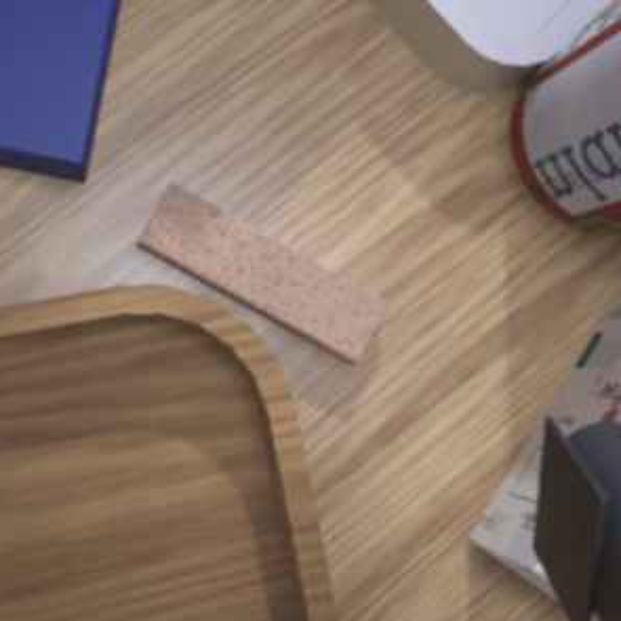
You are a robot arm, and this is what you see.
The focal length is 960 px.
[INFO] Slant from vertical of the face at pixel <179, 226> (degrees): 90
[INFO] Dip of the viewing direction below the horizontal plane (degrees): 78
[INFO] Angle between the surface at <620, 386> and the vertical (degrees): 0
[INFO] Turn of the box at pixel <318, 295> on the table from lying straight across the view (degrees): 28
